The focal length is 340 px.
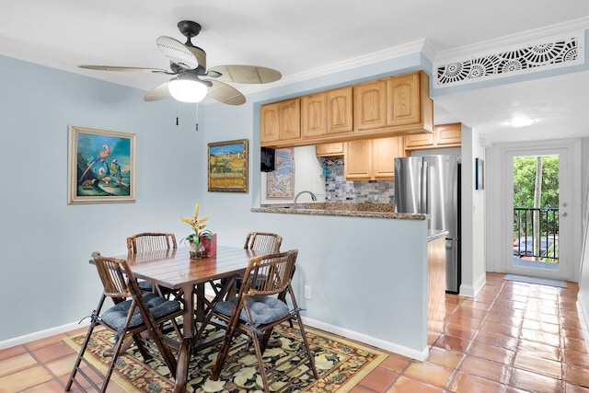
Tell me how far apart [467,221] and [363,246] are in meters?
1.96

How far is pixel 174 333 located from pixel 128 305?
79 centimetres

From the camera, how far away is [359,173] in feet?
16.6

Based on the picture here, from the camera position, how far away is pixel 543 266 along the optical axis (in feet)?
16.6

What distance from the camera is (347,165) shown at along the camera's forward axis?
5199 mm

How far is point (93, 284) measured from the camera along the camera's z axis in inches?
128

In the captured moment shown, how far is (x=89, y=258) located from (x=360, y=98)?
113 inches

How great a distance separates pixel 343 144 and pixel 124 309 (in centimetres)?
385

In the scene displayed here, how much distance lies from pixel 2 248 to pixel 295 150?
11.3 feet

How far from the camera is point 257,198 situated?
378cm

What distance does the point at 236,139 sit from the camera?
3859mm

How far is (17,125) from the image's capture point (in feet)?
9.09

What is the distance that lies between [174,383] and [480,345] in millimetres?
2335

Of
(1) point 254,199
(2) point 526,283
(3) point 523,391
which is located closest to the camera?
(3) point 523,391

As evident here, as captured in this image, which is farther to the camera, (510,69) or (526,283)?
(526,283)

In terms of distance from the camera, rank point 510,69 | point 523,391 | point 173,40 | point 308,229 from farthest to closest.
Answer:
1. point 308,229
2. point 510,69
3. point 523,391
4. point 173,40

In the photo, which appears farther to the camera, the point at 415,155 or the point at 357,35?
the point at 415,155

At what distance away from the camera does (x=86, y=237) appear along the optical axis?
3197 mm

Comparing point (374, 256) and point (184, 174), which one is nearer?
point (374, 256)

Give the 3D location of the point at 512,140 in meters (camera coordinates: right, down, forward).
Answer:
(3.19, -0.82, 5.04)

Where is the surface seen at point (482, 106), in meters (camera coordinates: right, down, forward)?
(1.71, -0.82, 3.12)

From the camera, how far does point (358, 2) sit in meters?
2.09

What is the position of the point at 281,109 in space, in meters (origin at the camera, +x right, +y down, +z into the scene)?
(-0.14, -0.90, 3.60)
